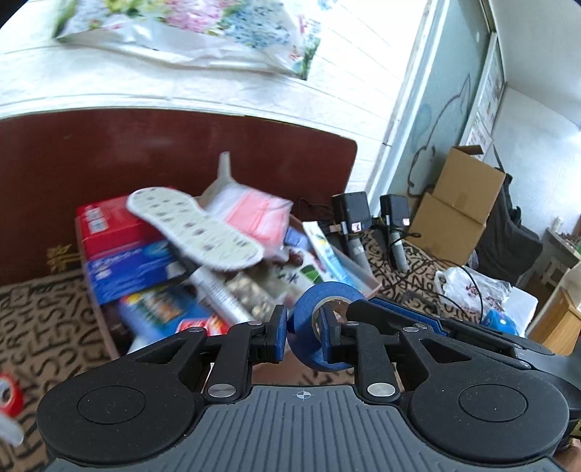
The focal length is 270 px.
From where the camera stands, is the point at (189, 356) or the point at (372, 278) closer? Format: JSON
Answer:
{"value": "point at (189, 356)"}
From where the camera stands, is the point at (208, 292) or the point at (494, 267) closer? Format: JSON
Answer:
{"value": "point at (208, 292)"}
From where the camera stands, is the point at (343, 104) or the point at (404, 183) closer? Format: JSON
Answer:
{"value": "point at (343, 104)"}
